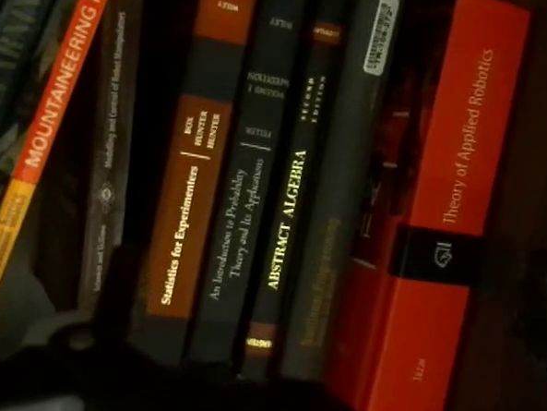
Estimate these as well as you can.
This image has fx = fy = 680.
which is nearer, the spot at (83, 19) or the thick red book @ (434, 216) The spot at (83, 19)
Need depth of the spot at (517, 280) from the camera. 38 cm
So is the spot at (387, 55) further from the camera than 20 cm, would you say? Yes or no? Yes
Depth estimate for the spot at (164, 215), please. 36 cm
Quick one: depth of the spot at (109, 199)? 36 cm
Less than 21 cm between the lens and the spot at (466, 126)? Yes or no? No
